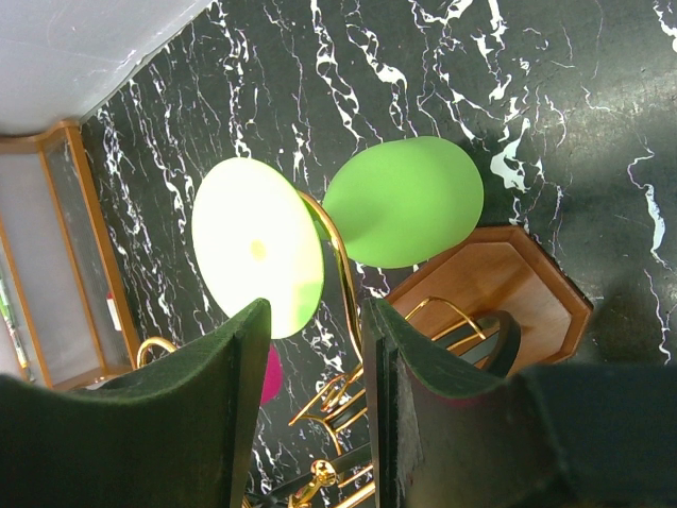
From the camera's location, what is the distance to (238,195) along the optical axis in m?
0.166

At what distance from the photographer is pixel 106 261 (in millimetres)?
773

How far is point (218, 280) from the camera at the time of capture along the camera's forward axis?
0.610 feet

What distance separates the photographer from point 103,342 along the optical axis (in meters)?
0.892

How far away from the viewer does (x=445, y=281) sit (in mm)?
389

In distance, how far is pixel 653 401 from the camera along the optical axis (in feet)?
0.106

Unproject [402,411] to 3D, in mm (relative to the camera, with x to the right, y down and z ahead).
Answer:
(11, 27, 72)

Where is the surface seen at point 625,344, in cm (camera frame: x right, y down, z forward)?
(22.9, 7.3, 33.0)

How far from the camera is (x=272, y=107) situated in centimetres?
47.9

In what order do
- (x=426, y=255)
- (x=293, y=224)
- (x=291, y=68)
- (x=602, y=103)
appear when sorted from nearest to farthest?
1. (x=293, y=224)
2. (x=426, y=255)
3. (x=602, y=103)
4. (x=291, y=68)

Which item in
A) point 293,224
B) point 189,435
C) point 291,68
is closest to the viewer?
point 189,435

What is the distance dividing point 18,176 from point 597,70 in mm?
976

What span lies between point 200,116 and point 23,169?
0.525 meters

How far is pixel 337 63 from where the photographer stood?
41.9cm

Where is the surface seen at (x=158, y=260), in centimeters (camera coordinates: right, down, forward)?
(-30.1, 1.2, 69.9)

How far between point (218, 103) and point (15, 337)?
0.605 meters

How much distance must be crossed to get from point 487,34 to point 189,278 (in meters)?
0.528

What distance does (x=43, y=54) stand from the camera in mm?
549

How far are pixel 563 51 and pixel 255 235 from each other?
0.283m

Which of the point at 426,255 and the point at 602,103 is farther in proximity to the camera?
the point at 602,103

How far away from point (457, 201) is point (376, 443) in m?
0.178

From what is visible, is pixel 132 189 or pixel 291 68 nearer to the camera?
pixel 291 68

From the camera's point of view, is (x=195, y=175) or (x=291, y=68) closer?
(x=291, y=68)
